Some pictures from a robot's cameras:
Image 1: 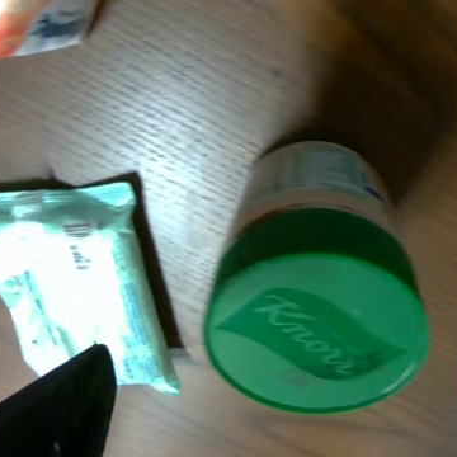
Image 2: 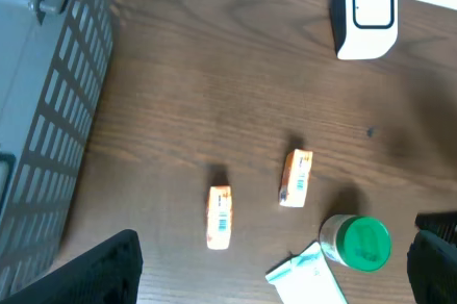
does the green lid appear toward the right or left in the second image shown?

right

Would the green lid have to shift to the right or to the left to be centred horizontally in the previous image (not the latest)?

left

